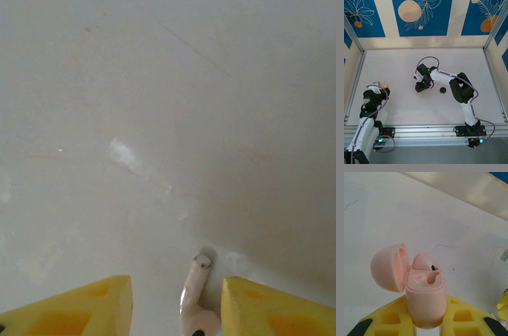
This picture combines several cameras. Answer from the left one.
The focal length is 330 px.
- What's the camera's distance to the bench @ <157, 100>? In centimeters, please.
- The depth is 10.3 cm.
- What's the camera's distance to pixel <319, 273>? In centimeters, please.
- The depth is 9.3 cm.
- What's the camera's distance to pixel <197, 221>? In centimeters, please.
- The depth is 10.7 cm.
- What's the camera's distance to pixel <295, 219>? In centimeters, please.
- The depth is 9.3 cm.
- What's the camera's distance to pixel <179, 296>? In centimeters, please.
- The depth is 11.8 cm.
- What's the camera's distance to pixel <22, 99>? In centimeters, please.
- The depth is 12.9 cm.
